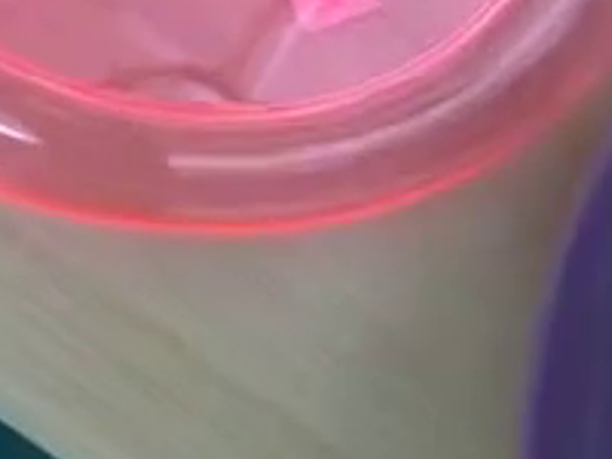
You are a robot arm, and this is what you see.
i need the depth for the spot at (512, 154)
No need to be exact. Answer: around 6 inches
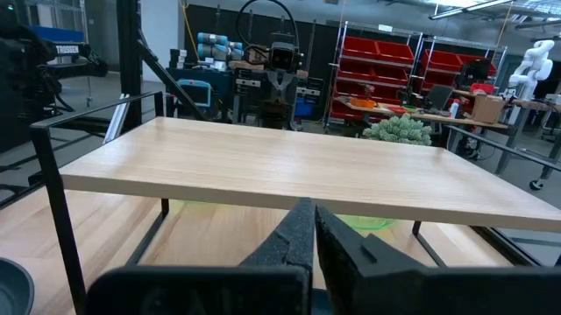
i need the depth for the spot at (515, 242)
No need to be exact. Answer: around 17 inches
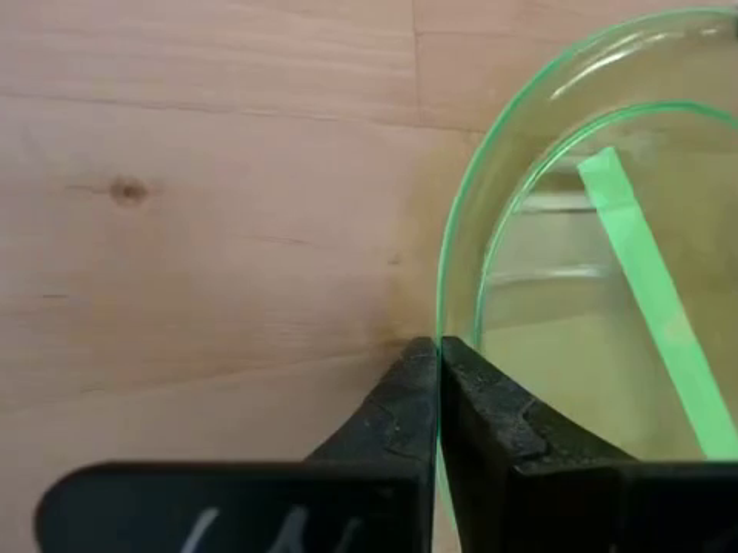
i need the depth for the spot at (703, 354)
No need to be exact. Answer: around 6 inches
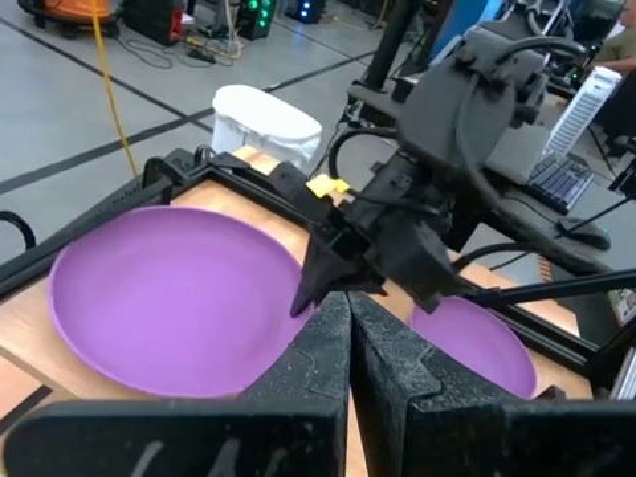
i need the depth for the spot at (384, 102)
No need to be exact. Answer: around 41 inches
